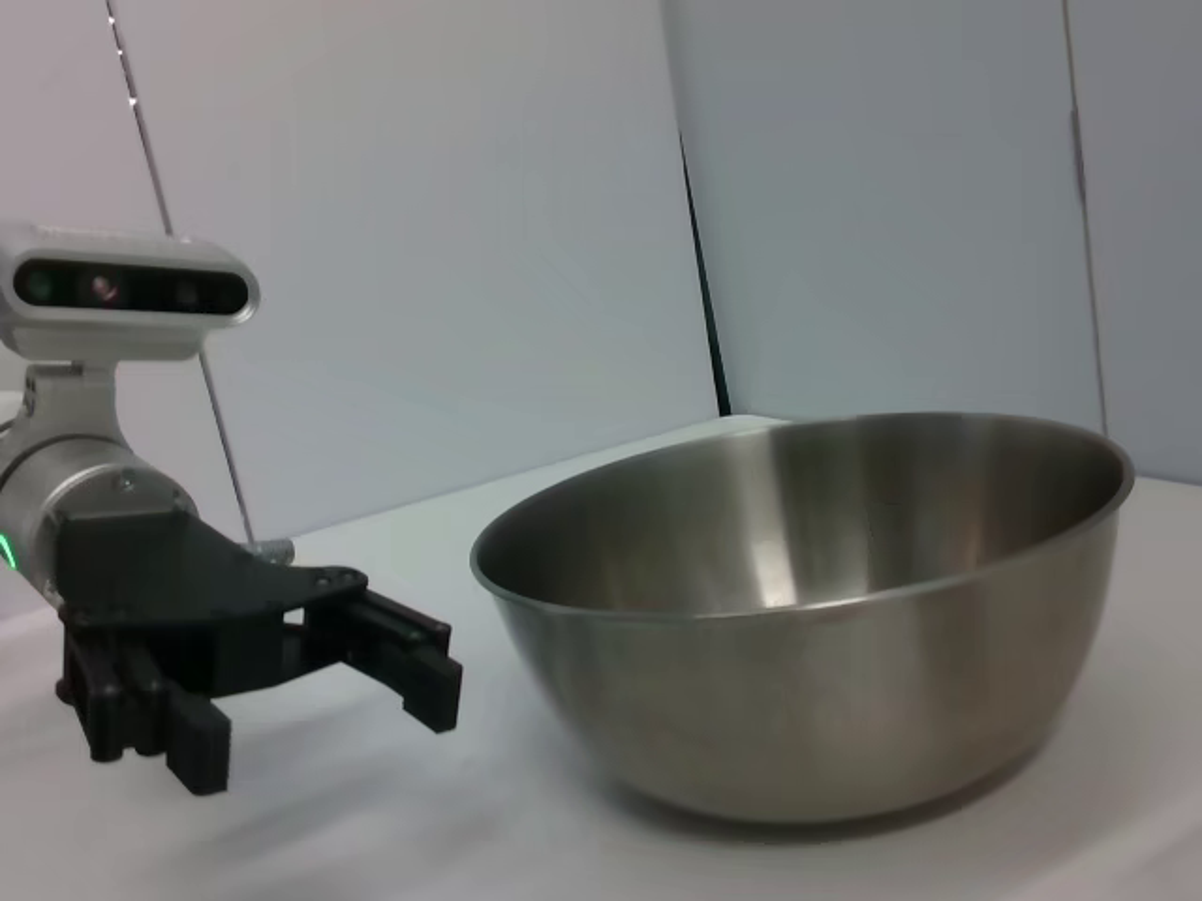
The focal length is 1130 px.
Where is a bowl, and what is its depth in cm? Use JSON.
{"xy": [808, 622], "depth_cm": 29.8}
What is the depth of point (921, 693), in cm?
31.1
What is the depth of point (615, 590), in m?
0.453
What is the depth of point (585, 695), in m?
0.342
